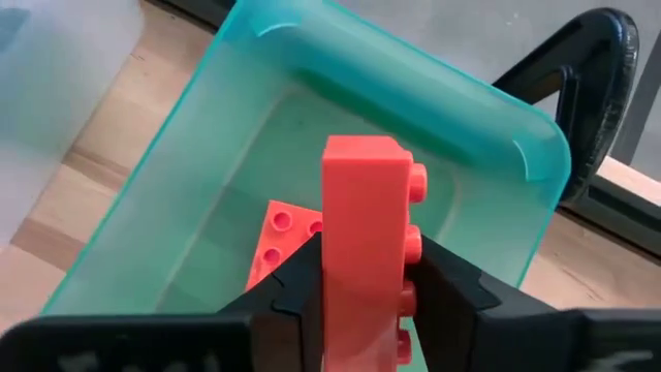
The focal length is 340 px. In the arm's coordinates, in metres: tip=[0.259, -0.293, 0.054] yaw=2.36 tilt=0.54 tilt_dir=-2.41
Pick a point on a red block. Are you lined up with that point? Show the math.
Red block: at (373, 177)
Going straight down, the gripper lands at: (368, 243)
Error right in the picture: about -0.004 m
Error up in the picture: about 0.014 m
Picture right, in the arm's axes = (cos(yaw), sin(yaw)) = (cos(2.36), sin(2.36)) = (-0.710, 0.704)
Picture up, in the arm's axes = (-sin(yaw), cos(yaw)) = (-0.704, -0.710)
Move = error right * picture right + error up * picture up = -0.004 * (-0.710, 0.704) + 0.014 * (-0.704, -0.710) = (-0.007, -0.013) m
Goal = tip + move = (0.259, -0.293) + (-0.007, -0.013) = (0.252, -0.306) m
Distance to move = sqrt((-0.007)^2 + (-0.013)^2) = 0.015 m
Lined up (within 0.02 m)? 0.015 < 0.02, so yes
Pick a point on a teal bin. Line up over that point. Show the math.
Teal bin: at (306, 76)
Going straight down, the gripper lands at: (368, 243)
Error right in the picture: about -0.025 m
Error up in the picture: about 0.084 m
Picture right, in the arm's axes = (cos(yaw), sin(yaw)) = (cos(2.36), sin(2.36)) = (-0.710, 0.704)
Picture up, in the arm's axes = (-sin(yaw), cos(yaw)) = (-0.704, -0.710)
Move = error right * picture right + error up * picture up = -0.025 * (-0.710, 0.704) + 0.084 * (-0.704, -0.710) = (-0.041, -0.077) m
Goal = tip + move = (0.259, -0.293) + (-0.041, -0.077) = (0.218, -0.370) m
Distance to move = sqrt((-0.041)^2 + (-0.077)^2) = 0.087 m
Lined up before moving (within 0.02 m)? 0.087 >= 0.02, so no
